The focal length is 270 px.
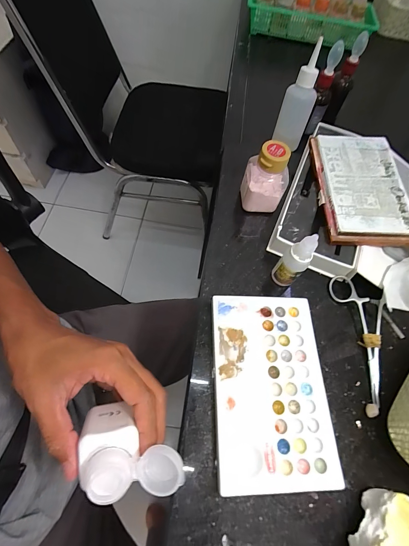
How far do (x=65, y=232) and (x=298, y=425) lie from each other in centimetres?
133.8

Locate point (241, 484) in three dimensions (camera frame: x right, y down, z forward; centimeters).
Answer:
(2.7, 15.4, 19.2)

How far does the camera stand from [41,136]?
113.5 cm

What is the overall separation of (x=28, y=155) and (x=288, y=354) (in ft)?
4.312

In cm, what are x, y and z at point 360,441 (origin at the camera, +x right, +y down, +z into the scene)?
(13.1, 14.1, 22.2)

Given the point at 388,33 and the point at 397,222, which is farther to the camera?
the point at 388,33

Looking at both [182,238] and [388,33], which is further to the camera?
[182,238]

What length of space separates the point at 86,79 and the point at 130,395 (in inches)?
51.34

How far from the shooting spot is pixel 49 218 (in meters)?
1.287

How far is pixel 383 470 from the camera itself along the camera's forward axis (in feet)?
0.697

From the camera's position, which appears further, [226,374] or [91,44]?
[91,44]

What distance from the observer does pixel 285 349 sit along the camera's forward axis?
24.2 centimetres

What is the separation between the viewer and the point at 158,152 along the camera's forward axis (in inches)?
43.14

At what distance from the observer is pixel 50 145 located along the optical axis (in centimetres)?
120.9

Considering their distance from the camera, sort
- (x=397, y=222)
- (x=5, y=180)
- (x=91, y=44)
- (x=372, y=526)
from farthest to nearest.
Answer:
(x=91, y=44)
(x=5, y=180)
(x=397, y=222)
(x=372, y=526)

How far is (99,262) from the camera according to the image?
130.8cm

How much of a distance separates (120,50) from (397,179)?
124.6 centimetres

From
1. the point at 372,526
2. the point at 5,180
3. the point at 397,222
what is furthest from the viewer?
the point at 5,180

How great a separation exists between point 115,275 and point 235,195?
1.091 meters

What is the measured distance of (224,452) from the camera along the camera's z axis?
0.201m

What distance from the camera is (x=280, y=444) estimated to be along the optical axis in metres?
0.207

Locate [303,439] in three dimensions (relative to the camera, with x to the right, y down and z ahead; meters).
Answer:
(0.079, 0.132, 0.210)

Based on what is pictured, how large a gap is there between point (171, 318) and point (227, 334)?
268 mm
